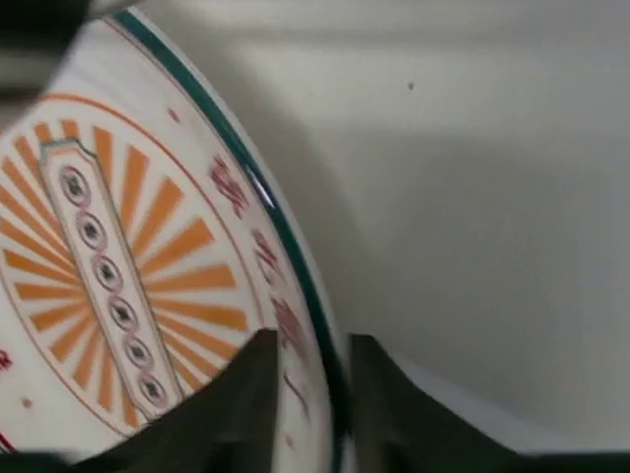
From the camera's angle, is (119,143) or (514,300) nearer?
(514,300)

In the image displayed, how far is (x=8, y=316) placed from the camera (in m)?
0.221

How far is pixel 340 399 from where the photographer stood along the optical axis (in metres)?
0.150

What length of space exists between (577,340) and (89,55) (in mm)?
129

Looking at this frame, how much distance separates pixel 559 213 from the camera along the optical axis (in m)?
0.117

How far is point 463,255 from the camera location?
0.131 m

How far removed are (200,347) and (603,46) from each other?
0.120 meters

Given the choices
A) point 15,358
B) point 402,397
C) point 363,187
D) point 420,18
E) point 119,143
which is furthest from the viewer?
point 15,358

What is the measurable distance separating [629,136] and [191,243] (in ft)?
0.329

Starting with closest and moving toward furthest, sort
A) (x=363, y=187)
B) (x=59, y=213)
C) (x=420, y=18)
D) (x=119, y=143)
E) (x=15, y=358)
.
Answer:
(x=420, y=18)
(x=363, y=187)
(x=119, y=143)
(x=59, y=213)
(x=15, y=358)

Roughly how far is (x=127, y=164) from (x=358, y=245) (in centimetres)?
6.3

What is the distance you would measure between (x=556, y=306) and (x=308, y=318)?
5.3cm

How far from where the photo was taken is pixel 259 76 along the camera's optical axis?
141 millimetres

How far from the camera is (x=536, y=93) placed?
0.364ft

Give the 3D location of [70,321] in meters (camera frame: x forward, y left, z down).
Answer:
(0.202, 0.078, 0.027)

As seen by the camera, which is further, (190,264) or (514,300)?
(190,264)

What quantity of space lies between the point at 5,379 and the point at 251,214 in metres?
0.142

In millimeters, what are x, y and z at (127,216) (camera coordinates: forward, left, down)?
(169, 50, -5)

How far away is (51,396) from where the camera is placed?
0.739 ft

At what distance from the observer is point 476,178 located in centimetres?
12.3

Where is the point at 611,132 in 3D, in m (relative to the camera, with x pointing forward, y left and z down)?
(0.107, -0.050, -0.018)

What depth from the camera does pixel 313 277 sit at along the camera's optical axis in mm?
143
